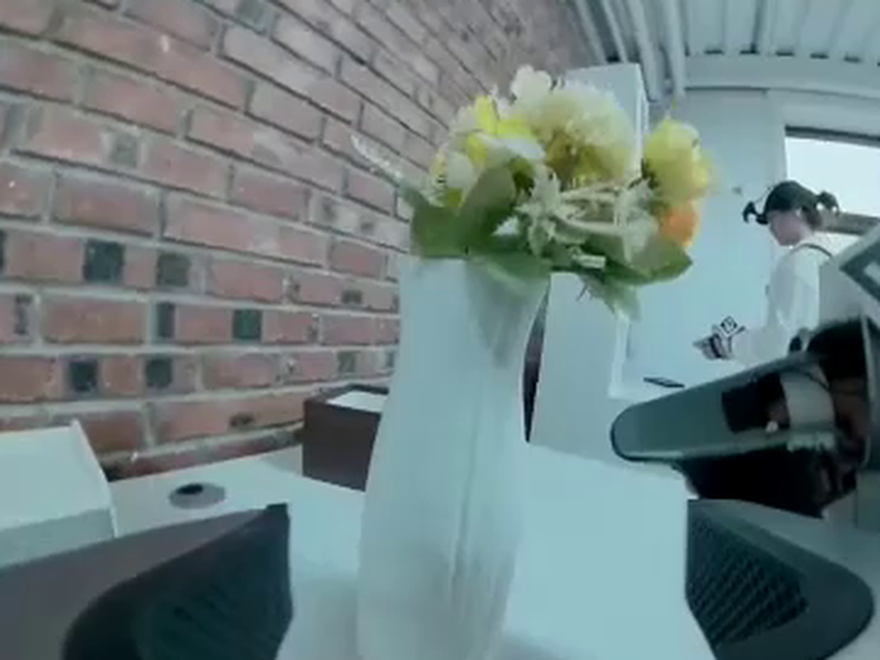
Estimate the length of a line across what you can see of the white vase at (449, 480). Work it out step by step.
Real size ≈ 7.0 cm
Edge pixels: (369, 472), (520, 487)
Size in the image = √((520 - 369)² + (487 - 472)²) = 152 px
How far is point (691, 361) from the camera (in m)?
2.018
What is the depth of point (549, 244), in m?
0.135
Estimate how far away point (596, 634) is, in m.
0.226
